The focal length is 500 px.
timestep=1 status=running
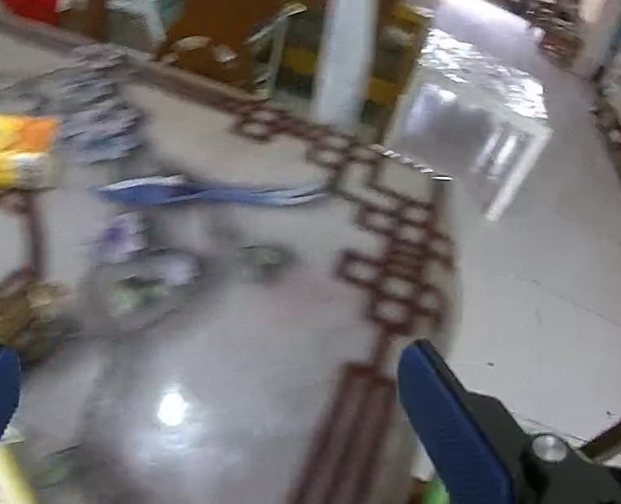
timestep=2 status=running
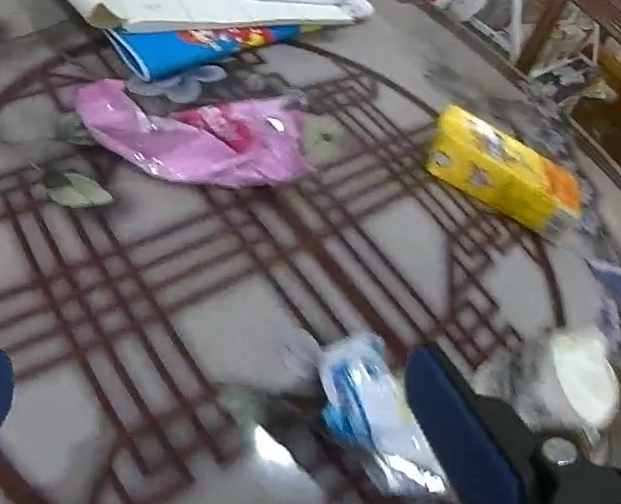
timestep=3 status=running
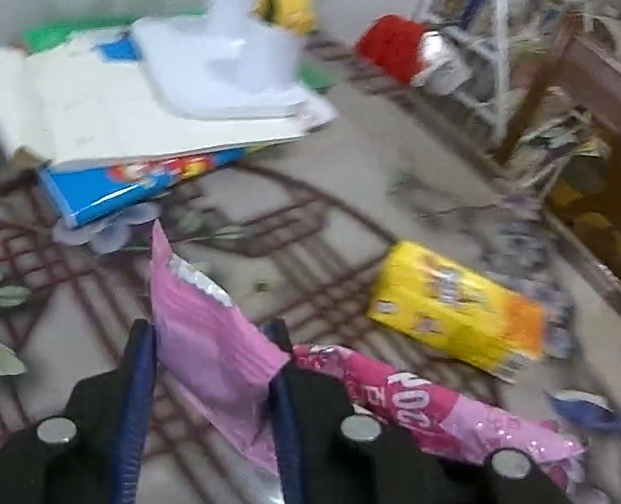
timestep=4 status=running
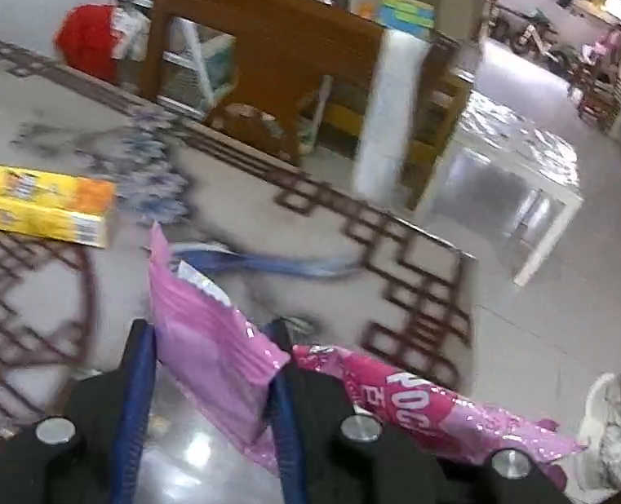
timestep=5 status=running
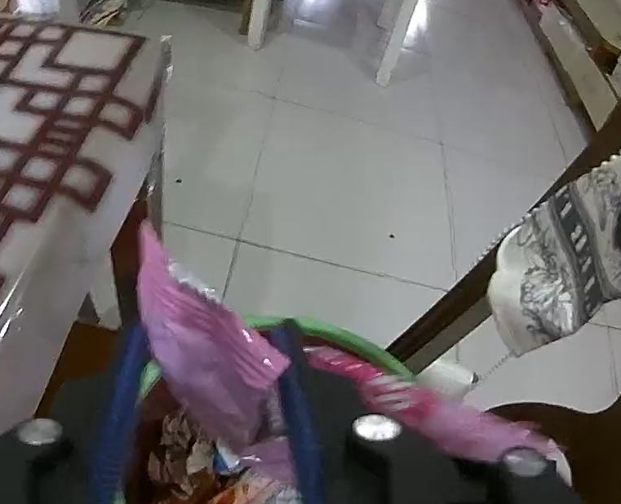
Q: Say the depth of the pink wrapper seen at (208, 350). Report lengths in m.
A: 0.11
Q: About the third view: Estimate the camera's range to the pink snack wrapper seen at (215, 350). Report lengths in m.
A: 0.11
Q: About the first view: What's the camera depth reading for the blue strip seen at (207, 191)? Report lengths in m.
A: 0.43
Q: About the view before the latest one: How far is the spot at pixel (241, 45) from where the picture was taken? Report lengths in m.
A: 0.62
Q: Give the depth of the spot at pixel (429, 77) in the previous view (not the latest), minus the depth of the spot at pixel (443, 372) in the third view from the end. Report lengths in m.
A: 0.19
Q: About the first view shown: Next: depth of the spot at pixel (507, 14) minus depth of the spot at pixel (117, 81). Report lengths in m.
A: 4.39
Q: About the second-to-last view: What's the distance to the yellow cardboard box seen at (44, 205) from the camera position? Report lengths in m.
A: 0.40
